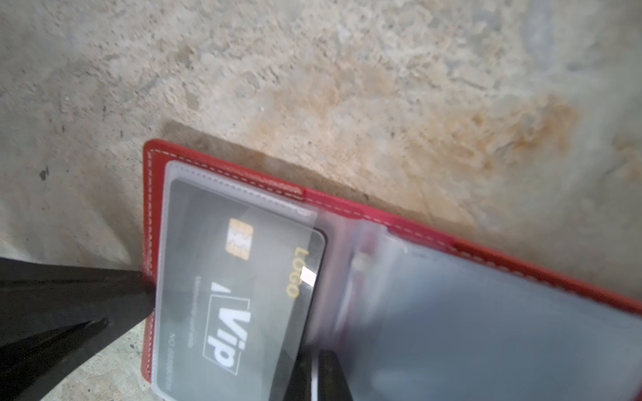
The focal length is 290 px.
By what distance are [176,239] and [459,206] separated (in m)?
0.09

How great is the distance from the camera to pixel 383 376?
0.287 feet

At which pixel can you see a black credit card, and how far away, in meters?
(238, 297), 0.099 meters

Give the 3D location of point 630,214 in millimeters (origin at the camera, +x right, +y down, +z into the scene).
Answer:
(72, 3, 68)

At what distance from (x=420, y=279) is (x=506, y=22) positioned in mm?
62

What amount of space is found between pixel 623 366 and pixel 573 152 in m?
0.05

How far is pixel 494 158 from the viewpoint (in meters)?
0.07

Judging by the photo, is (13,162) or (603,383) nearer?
(603,383)

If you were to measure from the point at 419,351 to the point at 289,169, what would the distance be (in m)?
0.06

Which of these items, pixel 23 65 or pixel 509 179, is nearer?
pixel 509 179

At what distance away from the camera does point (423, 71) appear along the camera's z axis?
75 mm

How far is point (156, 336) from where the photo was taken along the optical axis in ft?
0.38

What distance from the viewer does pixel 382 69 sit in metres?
0.08

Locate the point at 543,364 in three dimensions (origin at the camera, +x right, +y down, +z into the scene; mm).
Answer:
(58, 40, 75)

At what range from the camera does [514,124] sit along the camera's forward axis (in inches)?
2.83

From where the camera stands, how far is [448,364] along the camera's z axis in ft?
0.27

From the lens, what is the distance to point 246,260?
95 mm

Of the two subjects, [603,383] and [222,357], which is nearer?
[603,383]
